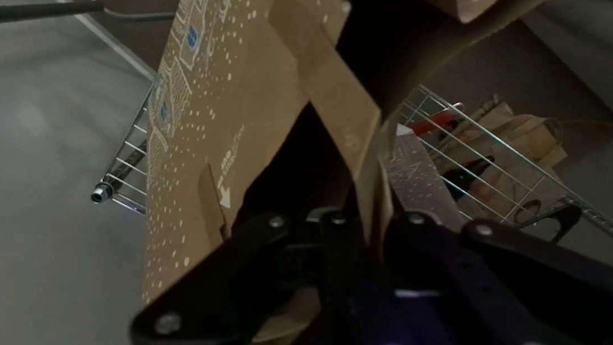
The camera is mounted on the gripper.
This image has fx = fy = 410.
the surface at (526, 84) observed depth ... 1.649 meters
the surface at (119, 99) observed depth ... 1.168 meters
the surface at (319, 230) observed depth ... 0.124 meters
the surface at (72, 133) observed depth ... 0.891 meters
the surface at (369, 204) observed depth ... 0.130 meters
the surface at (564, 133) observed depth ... 1.751 meters
